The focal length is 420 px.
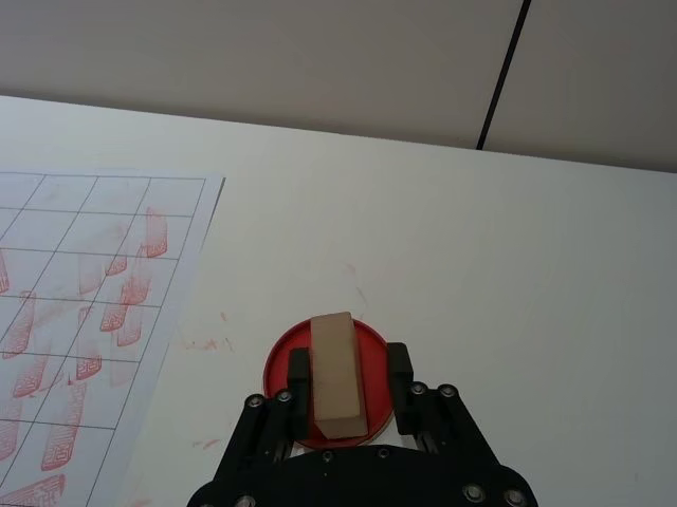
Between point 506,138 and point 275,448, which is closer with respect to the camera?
point 275,448

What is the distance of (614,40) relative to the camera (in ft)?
0.883

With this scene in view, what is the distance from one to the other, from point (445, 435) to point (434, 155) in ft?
0.775

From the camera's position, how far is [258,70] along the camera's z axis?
32.0 centimetres

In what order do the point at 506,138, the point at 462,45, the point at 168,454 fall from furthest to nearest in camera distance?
the point at 506,138
the point at 462,45
the point at 168,454

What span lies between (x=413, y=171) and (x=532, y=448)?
7.73 inches

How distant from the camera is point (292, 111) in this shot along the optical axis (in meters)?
0.341

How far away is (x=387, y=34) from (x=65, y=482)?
1.074 feet

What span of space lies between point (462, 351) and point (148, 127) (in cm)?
29.1

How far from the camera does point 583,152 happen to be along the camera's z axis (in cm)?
32.6

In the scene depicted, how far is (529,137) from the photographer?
324 millimetres

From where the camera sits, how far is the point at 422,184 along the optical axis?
0.308 meters

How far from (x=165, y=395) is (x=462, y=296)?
0.186 meters

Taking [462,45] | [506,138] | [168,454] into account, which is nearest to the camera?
[168,454]

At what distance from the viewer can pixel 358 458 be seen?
11.1 centimetres

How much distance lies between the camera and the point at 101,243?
0.905 ft

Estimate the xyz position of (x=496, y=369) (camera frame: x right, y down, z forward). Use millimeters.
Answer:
(89, 66, 237)

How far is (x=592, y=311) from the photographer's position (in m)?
0.258

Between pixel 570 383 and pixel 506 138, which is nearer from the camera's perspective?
pixel 570 383

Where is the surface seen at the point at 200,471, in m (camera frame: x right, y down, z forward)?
(-0.071, 0.111, 0.210)

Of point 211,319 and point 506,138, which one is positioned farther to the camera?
point 506,138

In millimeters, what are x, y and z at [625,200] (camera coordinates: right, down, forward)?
(207, -39, 299)

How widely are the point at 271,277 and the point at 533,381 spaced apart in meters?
0.167
